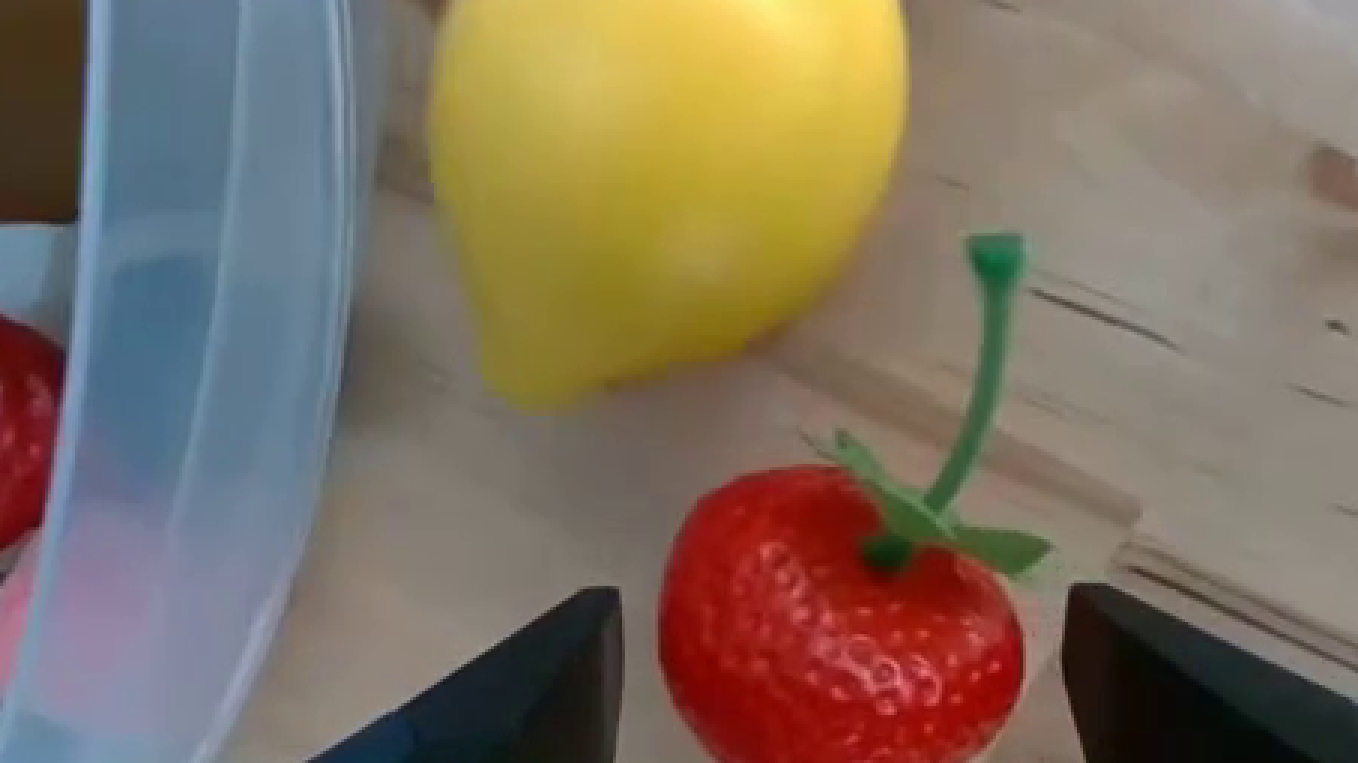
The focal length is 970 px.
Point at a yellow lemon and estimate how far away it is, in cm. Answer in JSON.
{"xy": [656, 127], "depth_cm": 8.0}
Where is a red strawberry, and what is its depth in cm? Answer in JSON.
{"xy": [842, 638], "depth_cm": 9.0}
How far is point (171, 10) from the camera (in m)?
0.070
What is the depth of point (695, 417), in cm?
12.4
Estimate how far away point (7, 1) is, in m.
0.076
